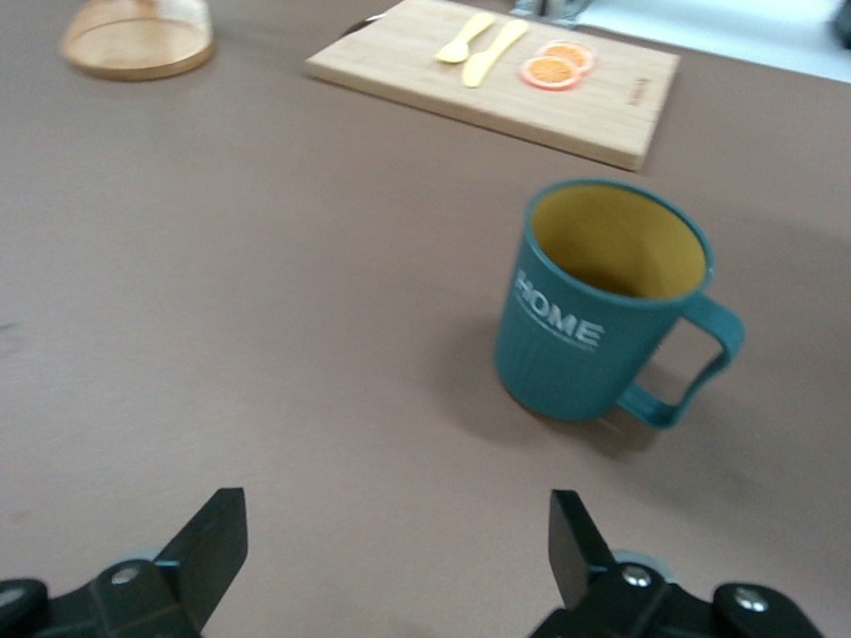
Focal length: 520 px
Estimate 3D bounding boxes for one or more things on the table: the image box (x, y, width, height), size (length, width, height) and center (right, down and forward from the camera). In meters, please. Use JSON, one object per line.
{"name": "teal mug", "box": [495, 179, 250, 249], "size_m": [0.103, 0.075, 0.096], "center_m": [0.089, 0.003, 0.252]}

